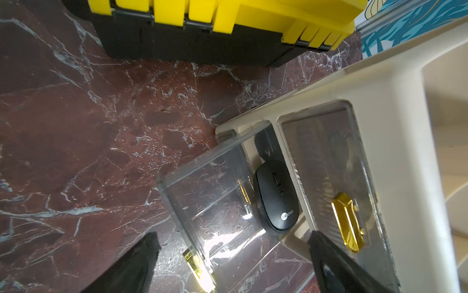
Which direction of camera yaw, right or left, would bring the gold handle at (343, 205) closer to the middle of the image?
Right

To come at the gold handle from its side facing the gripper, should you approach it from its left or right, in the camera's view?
Left

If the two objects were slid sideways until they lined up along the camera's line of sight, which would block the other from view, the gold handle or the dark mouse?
The gold handle

